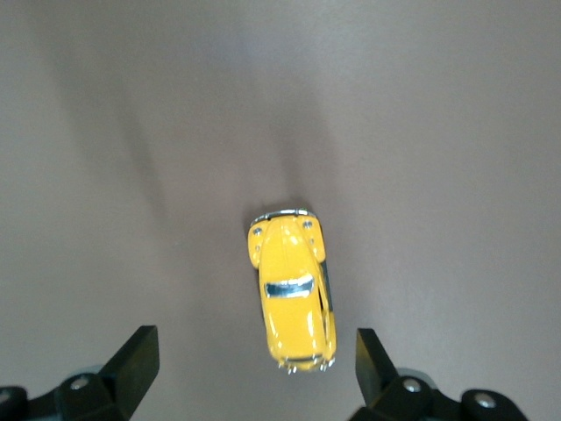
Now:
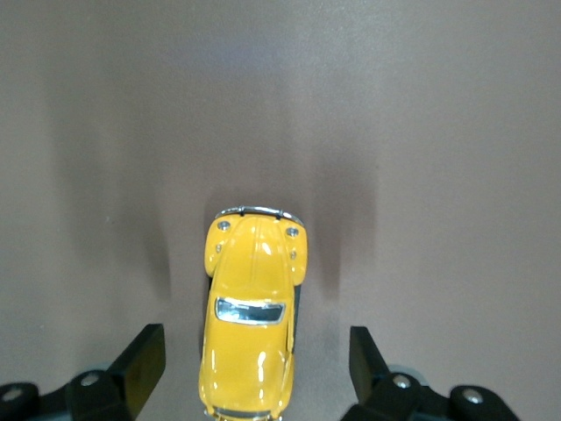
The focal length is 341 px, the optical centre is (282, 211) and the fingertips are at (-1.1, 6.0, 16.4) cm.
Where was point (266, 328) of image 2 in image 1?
[304, 297]
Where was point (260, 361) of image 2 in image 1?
[308, 321]
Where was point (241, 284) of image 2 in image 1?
[279, 270]
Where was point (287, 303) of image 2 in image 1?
[314, 276]
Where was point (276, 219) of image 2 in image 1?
[294, 217]
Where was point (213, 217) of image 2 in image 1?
[249, 226]
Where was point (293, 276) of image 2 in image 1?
[315, 256]
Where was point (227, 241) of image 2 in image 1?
[262, 242]
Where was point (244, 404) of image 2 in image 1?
[304, 351]
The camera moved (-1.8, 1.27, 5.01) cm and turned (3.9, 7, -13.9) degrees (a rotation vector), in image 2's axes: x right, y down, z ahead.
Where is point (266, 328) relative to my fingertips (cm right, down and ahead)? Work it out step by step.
Match in image 1: (304, 297)
Lens distortion: small
Corrected for the turn = (304, 297) rotated by (-3.9, -7, 13.9) degrees = (238, 320)
Shift in x = 238 − 266 = -28 px
Pixels from centre = 238 − 282 = -44 px
Depth = (focal length × move right − pixels from centre × move ahead) ÷ shift = (341 × (-1.8) − (-44) × 5.01) ÷ (-28) = (-613.8 − (-220.44)) ÷ (-28) = -393.36 ÷ (-28) = 14.0 cm
Right of the camera = (x − centre x) × depth ÷ focal length = (266 − 282) × 14.0 ÷ 341 = -0.7 cm
Down from the camera = (y − centre y) × depth ÷ focal length = (328 − 211) × 14.0 ÷ 341 = 4.8 cm
From the fingertips = (right, down, depth) − fingertips = (-0.7, 4.8, 14.0) − (-1.1, 6.0, 16.4) = (0.4, -1.2, -2.4) cm
Between the fingers? maybe
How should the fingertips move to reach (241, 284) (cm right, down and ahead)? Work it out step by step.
Match in image 1: (279, 270)
Lens distortion: small
Corrected for the turn = (279, 270) rotated by (-3.9, -7, 13.9) degrees = (220, 287)
Shift in x = 220 − 241 = -21 px
Pixels from centre = 220 − 282 = -62 px
Depth = (focal length × move right − pixels from centre × move ahead) ÷ shift = (341 × (-1.8) − (-62) × 5.01) ÷ (-21) = (-613.8 − (-310.62)) ÷ (-21) = -303.18 ÷ (-21) = 14.4 cm
Right of the camera = (x − centre x) × depth ÷ focal length = (241 − 282) × 14.4 ÷ 341 = -1.7 cm
Down from the camera = (y − centre y) × depth ÷ focal length = (284 − 211) × 14.4 ÷ 341 = 3.1 cm
From the fingertips = (right, down, depth) − fingertips = (-1.7, 3.1, 14.4) − (-1.1, 6.0, 16.4) = (-0.6, -2.9, -2.0) cm
Between the fingers? no
